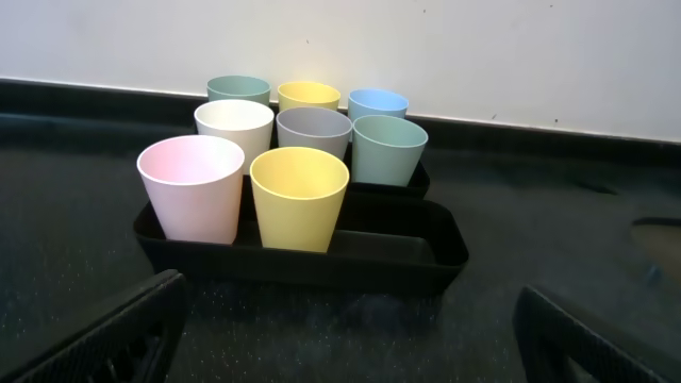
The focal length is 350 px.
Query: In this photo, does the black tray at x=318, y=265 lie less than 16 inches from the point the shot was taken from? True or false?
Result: true
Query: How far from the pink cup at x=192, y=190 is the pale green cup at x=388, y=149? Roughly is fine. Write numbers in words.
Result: seven inches
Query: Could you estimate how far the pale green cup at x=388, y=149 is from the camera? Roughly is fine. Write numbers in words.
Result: twelve inches
